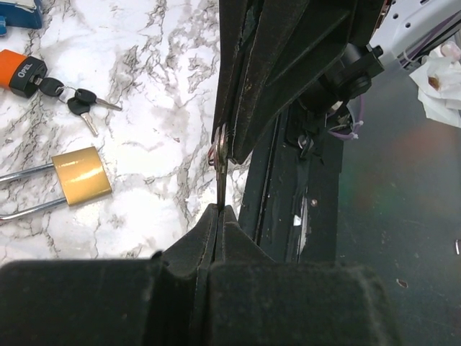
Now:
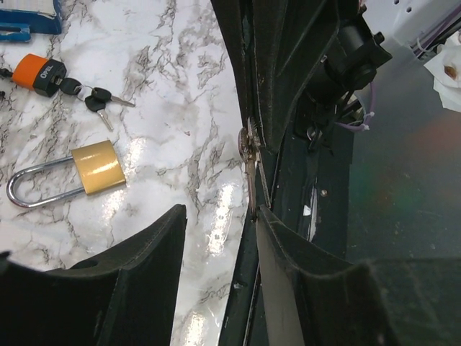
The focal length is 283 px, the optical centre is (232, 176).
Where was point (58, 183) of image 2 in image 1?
[37, 192]
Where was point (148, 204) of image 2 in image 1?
[135, 215]
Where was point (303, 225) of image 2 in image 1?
[293, 236]
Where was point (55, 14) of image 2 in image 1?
[34, 7]
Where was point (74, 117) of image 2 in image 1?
[55, 120]
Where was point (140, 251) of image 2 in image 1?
on the gripper
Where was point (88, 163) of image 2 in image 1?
[71, 171]
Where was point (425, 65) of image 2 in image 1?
[410, 75]
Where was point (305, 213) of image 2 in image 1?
[295, 223]
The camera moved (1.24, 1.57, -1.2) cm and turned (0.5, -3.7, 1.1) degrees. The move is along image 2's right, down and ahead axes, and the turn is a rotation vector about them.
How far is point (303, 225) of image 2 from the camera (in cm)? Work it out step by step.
In image 1: (293, 236)
Lens distortion: small
Without the rotation = (293, 236) rotated by (-0.5, 3.7, -1.1) degrees = (314, 238)
Parallax in y = 238 - 225 = 13 px
Pixels from centre = 238 - 176 = 62 px
Depth = (focal length * move down - pixels from centre * move ahead) / parallax = (283 * 1.57 - 62 * (-1.2)) / 13 = (444.31 - (-74.4)) / 13 = 518.71 / 13 = 39.9 cm
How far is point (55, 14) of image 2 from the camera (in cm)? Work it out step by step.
In image 1: (34, 7)
Lens distortion: small
Without the rotation = (34, 7) rotated by (-0.5, 3.7, -1.1) degrees = (58, 21)
Parallax in y = 21 - 14 = 7 px, too small to triangulate
Depth by eye ≈ 35.4 cm
